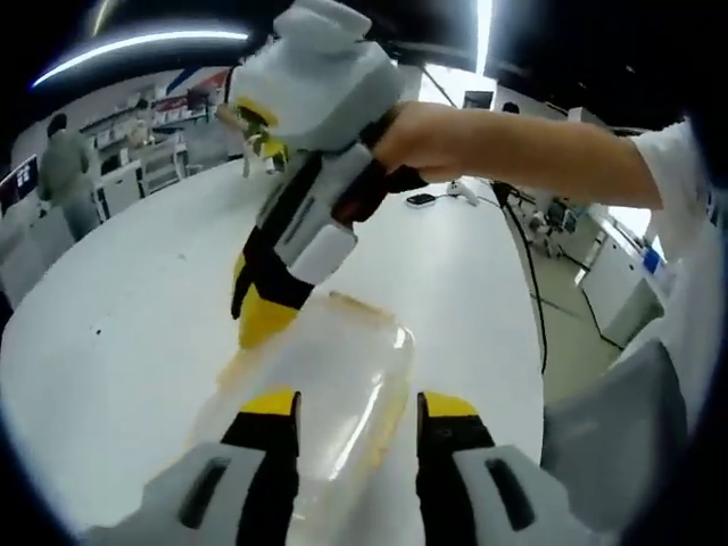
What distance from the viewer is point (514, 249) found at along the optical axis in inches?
19.33

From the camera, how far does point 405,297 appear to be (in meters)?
0.325

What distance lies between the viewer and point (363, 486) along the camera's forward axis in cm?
14.4

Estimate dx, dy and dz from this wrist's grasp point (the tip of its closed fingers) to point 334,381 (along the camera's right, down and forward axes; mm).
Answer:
(-21, 47, 97)

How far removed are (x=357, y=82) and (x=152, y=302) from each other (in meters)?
0.374

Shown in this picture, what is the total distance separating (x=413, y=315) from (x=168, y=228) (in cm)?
55.4

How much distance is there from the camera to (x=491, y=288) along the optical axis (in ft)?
1.191

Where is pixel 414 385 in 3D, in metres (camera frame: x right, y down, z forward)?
(0.057, 0.105, 0.226)

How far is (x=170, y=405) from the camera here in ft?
0.532

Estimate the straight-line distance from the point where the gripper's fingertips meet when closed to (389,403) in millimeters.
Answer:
111

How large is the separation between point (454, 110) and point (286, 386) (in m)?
0.259

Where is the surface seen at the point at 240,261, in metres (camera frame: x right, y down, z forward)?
(-0.087, -0.016, 0.161)

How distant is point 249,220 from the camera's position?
0.459 m

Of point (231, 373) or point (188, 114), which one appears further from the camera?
point (188, 114)

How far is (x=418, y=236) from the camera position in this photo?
1.535 feet

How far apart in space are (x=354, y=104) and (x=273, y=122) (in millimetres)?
39

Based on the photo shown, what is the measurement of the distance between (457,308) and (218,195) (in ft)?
2.179

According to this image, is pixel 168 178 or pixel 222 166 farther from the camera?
pixel 168 178

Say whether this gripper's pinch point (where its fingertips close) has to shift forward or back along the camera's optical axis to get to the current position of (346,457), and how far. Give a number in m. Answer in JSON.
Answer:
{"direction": "forward", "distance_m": 0.039}

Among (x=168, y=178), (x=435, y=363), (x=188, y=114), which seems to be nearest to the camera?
(x=435, y=363)

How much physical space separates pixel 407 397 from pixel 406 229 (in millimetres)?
356

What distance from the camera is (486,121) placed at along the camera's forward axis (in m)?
0.104

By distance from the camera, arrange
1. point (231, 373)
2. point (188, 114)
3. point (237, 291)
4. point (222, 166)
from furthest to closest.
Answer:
point (188, 114) → point (222, 166) → point (231, 373) → point (237, 291)

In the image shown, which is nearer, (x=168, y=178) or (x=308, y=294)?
(x=308, y=294)

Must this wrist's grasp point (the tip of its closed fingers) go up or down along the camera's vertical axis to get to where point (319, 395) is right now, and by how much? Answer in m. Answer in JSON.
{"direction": "down", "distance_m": 0.057}

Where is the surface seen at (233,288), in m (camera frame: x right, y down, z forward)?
(-0.091, 0.004, 0.158)

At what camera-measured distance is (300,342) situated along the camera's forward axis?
25.2 cm
